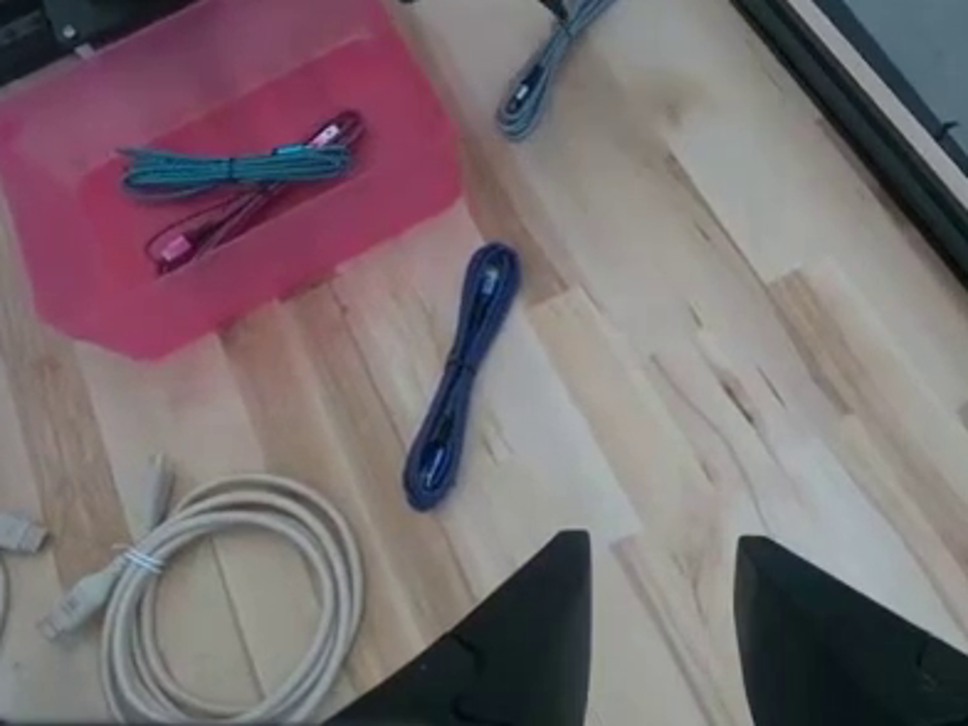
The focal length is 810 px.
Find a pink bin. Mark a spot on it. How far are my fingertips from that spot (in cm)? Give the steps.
Where the fingertips would meet: pixel (665, 564), depth ≈ 10.9 cm
Pink bin: pixel (282, 53), depth ≈ 56.5 cm
Forward = object depth - fingertip depth = 56.5 - 10.9 = 45.6 cm
Right of the fingertips ≈ -22.6 cm
Down from the fingertips ≈ -28.4 cm
Straight-line distance = √(forward² + right² + down²) = √(45.6² + (-22.6)² + (-28.4)²) = 58.3 cm
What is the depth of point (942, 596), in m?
0.405
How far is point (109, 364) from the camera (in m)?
0.503
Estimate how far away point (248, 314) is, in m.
0.505
